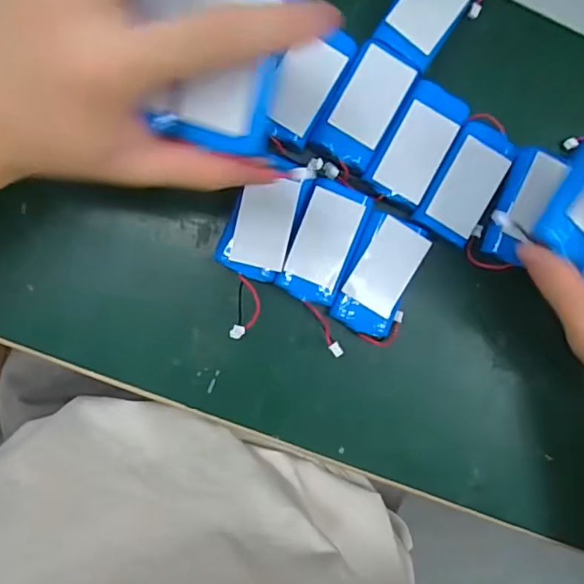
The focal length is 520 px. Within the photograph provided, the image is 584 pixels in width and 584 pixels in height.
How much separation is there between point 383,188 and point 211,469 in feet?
0.737

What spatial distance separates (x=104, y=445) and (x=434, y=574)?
96.9 cm

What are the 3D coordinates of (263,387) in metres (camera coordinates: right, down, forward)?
(-0.017, 0.057, 0.306)

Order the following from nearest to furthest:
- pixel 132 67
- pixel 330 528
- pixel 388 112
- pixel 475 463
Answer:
1. pixel 132 67
2. pixel 388 112
3. pixel 475 463
4. pixel 330 528

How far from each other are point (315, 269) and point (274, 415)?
0.091m

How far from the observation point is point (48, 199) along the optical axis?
0.297 metres

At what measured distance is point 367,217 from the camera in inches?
11.72

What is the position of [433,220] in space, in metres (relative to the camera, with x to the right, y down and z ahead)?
(0.081, -0.041, 0.297)

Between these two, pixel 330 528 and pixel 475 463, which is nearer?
pixel 475 463

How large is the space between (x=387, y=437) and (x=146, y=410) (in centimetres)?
17.5

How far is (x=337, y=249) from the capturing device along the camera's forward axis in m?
0.293

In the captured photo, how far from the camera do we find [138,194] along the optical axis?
0.304m

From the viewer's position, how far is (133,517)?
0.301 meters

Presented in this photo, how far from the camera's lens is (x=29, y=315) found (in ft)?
0.976

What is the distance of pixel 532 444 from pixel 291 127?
248 mm

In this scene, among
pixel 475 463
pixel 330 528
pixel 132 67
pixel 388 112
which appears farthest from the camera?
pixel 330 528

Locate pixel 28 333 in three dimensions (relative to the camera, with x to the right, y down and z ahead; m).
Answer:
(-0.151, 0.024, 0.298)

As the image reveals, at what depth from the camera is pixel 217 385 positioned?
307 millimetres

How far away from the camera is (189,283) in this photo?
30.7 centimetres

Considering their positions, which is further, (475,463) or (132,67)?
(475,463)

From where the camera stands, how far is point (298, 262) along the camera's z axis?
291 mm

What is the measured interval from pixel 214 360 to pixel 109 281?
7.7 centimetres
